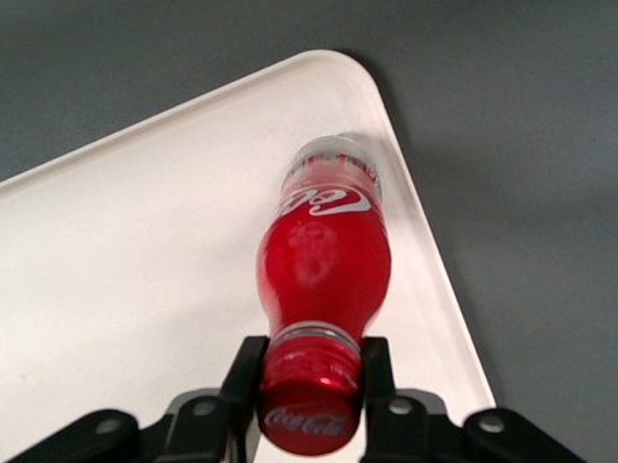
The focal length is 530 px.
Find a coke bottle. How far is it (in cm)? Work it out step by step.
Pixel: (323, 267)
Edges: (262, 302), (383, 302)
Span in the image = 383 - 262 = 121 px
Physical span ≈ 3.9 cm
Depth = focal length × physical span / span in the image = 530 × 3.9 / 121 = 17.1 cm
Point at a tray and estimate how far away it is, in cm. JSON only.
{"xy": [105, 309], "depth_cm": 33.9}
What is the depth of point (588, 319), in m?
0.31
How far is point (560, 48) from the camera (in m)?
0.28
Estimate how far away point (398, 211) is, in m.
0.31
